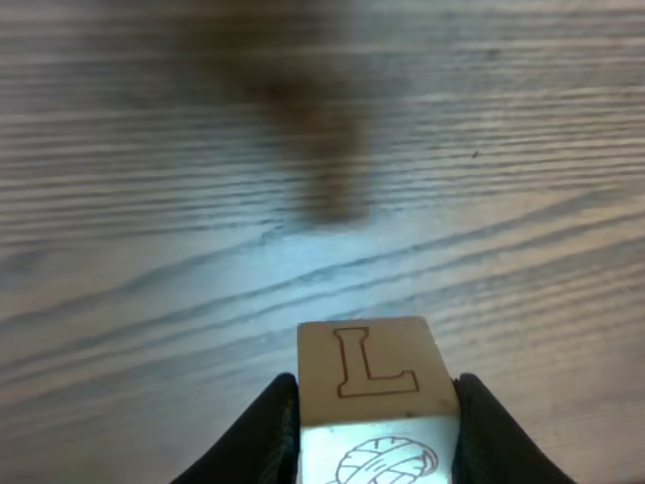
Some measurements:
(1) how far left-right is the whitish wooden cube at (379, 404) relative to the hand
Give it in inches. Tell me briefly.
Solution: Close to 0.1 inches to the right.
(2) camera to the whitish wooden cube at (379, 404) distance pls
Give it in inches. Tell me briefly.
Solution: About 3.2 inches from the camera.
